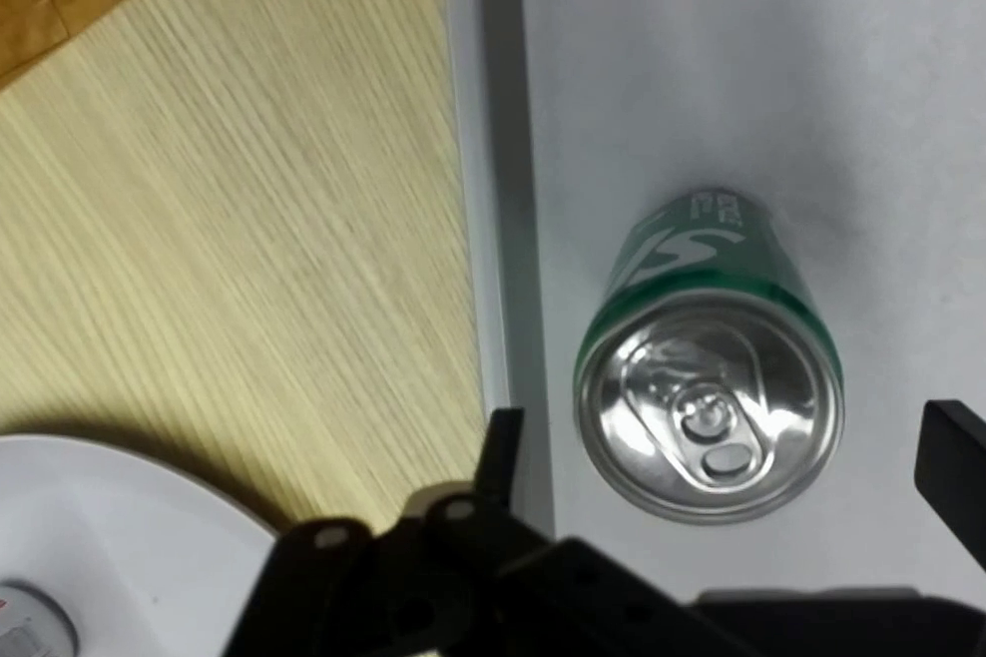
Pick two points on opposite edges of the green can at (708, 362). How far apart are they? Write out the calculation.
Physical size: about 5.4 cm
Edge pixels: (579, 427), (814, 309)
Apparent size = sqrt((814 - 579)^2 + (427 - 309)^2) = 263 px
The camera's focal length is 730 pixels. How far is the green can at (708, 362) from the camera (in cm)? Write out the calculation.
Depth = focal length * physical size / apparent size = 730 * 5.4 / 263 = 15.0 cm
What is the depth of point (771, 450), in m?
0.150
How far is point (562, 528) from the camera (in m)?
0.290
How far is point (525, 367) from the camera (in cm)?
25.9
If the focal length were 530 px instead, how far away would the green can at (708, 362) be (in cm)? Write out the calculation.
Depth = focal length * physical size / apparent size = 530 * 5.4 / 263 = 10.9 cm
